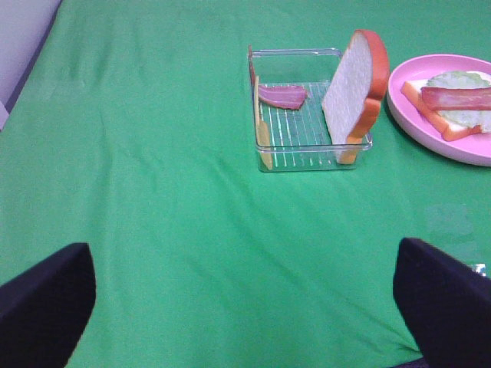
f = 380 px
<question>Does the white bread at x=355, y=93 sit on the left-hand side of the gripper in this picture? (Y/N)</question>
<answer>N</answer>
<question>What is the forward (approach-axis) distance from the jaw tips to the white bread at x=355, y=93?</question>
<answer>About 0.318 m along the axis.</answer>
